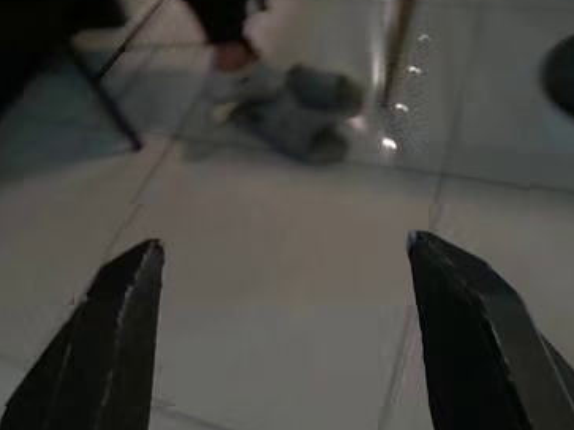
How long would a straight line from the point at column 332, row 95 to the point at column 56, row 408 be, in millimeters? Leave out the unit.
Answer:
1237
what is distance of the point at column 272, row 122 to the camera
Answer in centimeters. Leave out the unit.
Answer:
124.8
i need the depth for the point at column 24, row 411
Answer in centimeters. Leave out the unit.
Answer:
7.0
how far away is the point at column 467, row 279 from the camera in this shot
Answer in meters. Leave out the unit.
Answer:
0.092
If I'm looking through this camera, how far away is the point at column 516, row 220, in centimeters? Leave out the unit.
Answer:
105.9
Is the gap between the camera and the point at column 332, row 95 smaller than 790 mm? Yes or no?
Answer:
No.
